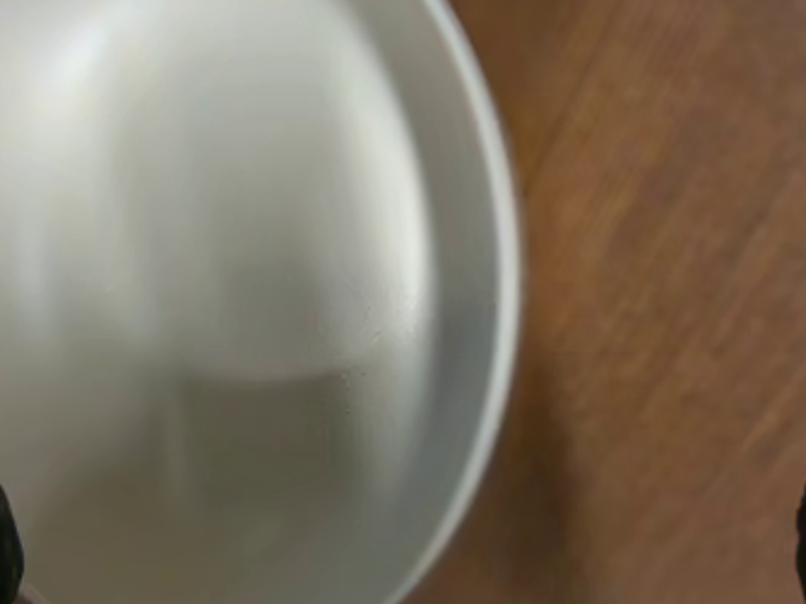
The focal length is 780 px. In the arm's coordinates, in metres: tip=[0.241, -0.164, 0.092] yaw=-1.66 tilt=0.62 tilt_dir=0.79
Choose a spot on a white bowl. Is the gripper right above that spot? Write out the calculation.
White bowl: pixel (200, 234)
Spot straight below the gripper: (602, 372)
Error right in the image ≈ -0.122 m
Error up in the image ≈ 0.030 m
Image right, in the arm's axes = (cos(yaw), sin(yaw)) = (cos(-1.66), sin(-1.66)) = (-0.089, -0.996)
Image up, in the arm's axes = (-sin(yaw), cos(yaw)) = (0.996, -0.089)
Move = error right × image right + error up × image up = -0.122 × (-0.089, -0.996) + 0.030 × (0.996, -0.089) = (0.041, 0.119) m
Goal = tip + move = (0.241, -0.164) + (0.041, 0.119) = (0.282, -0.045) m
Distance to move = √(0.041² + 0.119²) = 0.126 m
Lined up (within 0.02 m)? 0.126 ≥ 0.02, so no
